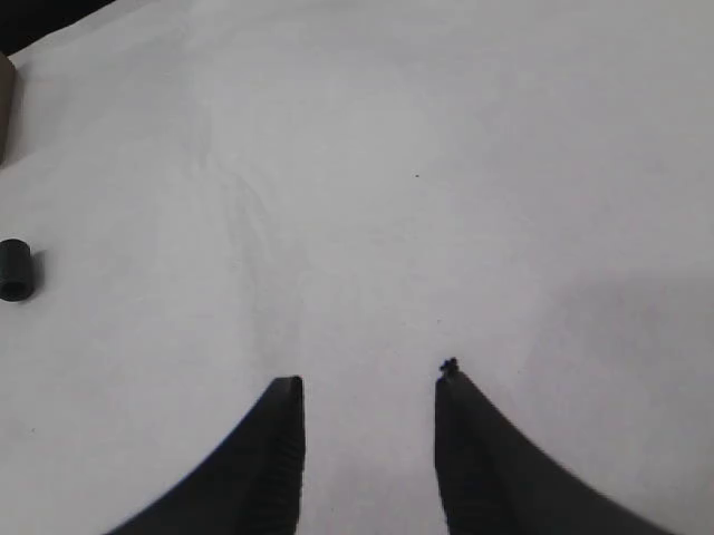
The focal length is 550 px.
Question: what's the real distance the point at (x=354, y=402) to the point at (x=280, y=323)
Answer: 5.4 cm

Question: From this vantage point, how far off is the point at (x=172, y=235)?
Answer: 30.5 cm

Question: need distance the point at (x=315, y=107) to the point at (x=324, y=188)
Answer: 7.2 cm

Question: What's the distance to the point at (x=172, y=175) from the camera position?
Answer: 33.9 cm

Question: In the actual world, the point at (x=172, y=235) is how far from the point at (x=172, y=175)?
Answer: 5.2 cm

